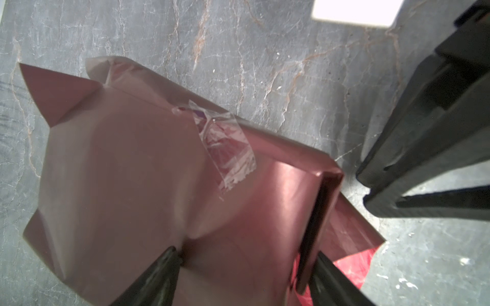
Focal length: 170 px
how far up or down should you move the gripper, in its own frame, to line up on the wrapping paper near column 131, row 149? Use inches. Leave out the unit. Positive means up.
1.8
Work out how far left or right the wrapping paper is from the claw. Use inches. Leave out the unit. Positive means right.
-2.5
